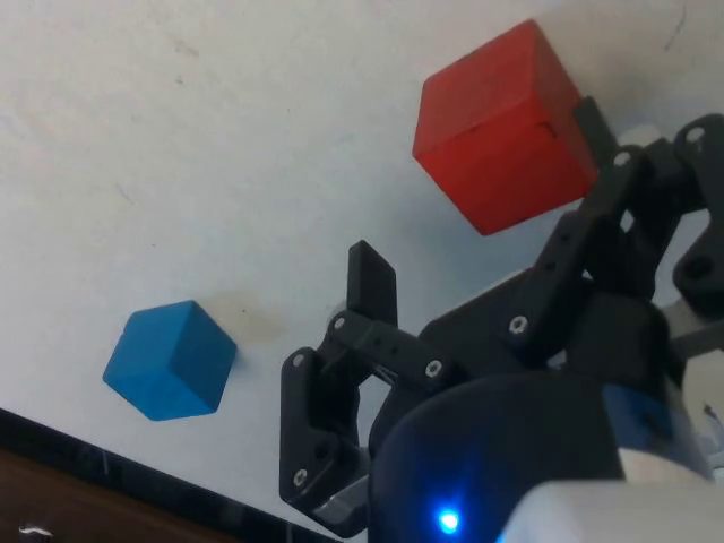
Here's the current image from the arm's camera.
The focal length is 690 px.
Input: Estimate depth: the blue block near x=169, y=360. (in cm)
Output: 38.3 cm.
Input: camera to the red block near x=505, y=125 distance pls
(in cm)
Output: 23.0 cm.
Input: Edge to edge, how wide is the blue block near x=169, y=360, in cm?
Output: 6.8 cm.
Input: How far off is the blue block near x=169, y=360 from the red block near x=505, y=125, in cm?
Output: 23.8 cm.
